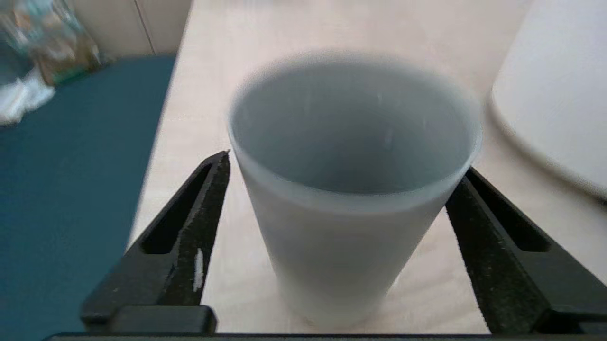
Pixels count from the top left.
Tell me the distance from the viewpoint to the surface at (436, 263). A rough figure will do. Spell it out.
Sixteen centimetres.
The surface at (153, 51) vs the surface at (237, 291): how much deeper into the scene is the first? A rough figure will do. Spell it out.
Eighty-three centimetres.
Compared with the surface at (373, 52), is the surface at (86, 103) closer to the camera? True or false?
False.
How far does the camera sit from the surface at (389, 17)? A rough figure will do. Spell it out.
Forty centimetres.
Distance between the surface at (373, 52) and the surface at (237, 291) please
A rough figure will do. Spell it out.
Twenty-eight centimetres.
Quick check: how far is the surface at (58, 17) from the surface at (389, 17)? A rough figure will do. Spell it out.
Eighty-eight centimetres.
